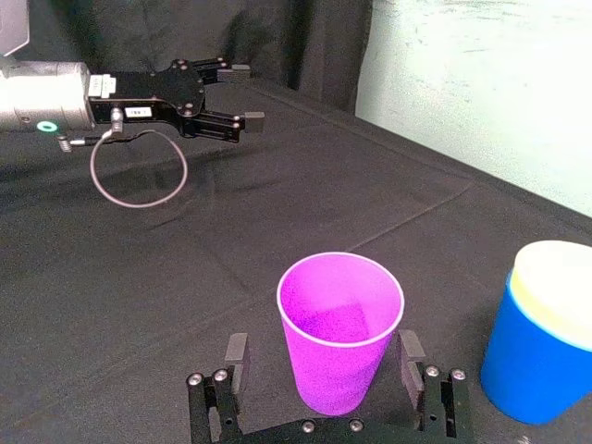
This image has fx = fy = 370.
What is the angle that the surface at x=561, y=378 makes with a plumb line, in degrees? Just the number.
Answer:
6
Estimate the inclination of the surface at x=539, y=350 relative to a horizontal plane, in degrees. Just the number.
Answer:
84
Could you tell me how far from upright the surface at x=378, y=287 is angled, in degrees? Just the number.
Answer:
7
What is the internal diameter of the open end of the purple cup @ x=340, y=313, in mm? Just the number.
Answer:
60
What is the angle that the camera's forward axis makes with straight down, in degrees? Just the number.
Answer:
54
